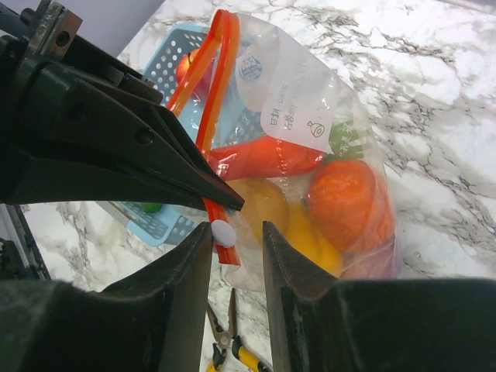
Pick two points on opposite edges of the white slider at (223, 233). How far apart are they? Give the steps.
Real span ≈ 1.4 cm
Edge pixels: (221, 220), (226, 247)
Apparent span = √((226 − 221)² + (247 − 220)²) = 27 px
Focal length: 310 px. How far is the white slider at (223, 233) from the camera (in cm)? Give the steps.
Distance = focal length × real span / apparent span = 310 × 1.4 / 27 = 16.1 cm
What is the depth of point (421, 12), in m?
0.407
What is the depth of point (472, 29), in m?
0.373
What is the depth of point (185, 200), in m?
0.165
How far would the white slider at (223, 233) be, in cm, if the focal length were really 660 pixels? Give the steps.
Distance = focal length × real span / apparent span = 660 × 1.4 / 27 = 34.2 cm
